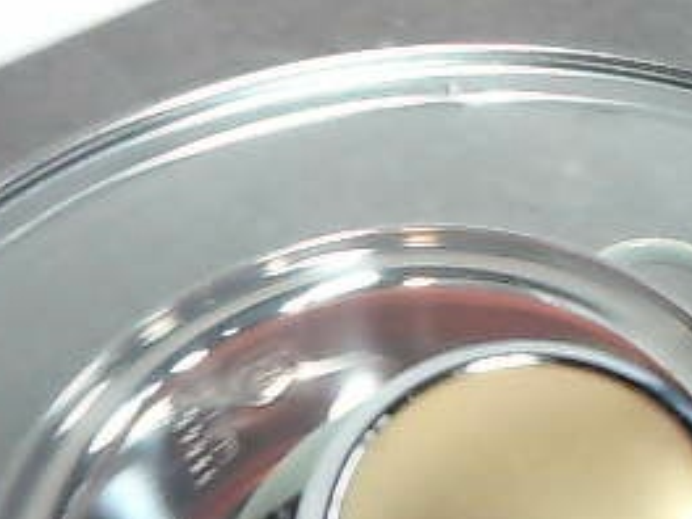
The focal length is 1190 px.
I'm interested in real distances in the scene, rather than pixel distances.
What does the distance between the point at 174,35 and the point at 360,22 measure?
4.49 inches

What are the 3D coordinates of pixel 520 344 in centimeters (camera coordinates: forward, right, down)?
(11.5, 1.7, 0.8)

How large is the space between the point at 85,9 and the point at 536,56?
0.615 metres

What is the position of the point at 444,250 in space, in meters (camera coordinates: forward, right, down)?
(0.192, 0.016, -0.002)

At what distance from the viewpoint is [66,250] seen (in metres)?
0.197

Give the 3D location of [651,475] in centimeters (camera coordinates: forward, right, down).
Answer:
(10.4, 2.7, 2.0)

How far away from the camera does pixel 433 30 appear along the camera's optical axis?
739mm

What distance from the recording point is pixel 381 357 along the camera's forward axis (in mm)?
185

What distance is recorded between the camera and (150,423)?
0.607 ft

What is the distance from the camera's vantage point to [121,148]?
202 mm

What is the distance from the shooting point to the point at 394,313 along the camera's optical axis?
189 mm

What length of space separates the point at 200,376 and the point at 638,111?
0.279ft

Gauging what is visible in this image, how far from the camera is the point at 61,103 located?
0.729 metres

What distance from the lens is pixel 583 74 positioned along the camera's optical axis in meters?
0.202

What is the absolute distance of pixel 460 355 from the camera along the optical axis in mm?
115

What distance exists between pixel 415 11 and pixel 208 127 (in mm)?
571
